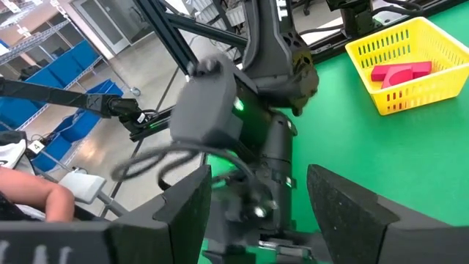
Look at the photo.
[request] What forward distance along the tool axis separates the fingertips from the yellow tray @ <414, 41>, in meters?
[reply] About 0.305 m
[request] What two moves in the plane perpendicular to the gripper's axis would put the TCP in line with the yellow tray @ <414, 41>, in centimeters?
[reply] 27.3 cm right and 6.2 cm up
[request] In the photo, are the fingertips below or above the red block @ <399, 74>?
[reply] Below
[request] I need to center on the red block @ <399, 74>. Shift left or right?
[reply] Right
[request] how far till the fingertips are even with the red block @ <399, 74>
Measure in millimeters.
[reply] About 247 mm
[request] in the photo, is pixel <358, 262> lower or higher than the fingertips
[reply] Lower
